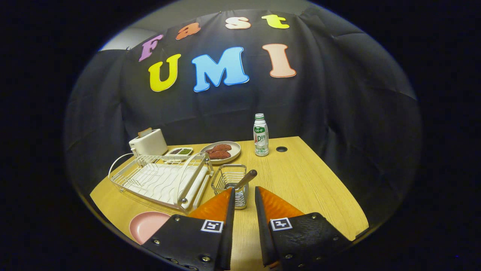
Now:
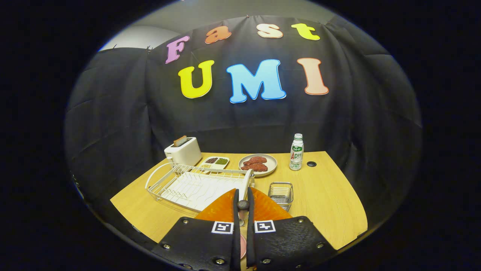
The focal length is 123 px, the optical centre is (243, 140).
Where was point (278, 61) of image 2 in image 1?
[241, 48]
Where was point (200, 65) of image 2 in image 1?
[168, 60]
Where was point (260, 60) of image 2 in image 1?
[224, 49]
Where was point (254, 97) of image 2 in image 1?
[216, 84]
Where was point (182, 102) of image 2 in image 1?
[150, 96]
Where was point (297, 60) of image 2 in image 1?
[262, 46]
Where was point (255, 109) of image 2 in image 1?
[218, 96]
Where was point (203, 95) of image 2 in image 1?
[169, 87]
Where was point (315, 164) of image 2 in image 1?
[285, 149]
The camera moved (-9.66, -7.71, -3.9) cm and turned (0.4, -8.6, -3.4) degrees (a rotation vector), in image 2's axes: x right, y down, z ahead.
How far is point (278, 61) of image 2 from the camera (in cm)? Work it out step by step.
Same point in image 1: (241, 48)
Lens distortion: too large to triangulate
Depth by eye ≈ 56.2 cm
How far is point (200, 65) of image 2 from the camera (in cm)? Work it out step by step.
Same point in image 1: (168, 60)
Lens distortion: too large to triangulate
Depth by eye ≈ 65.2 cm
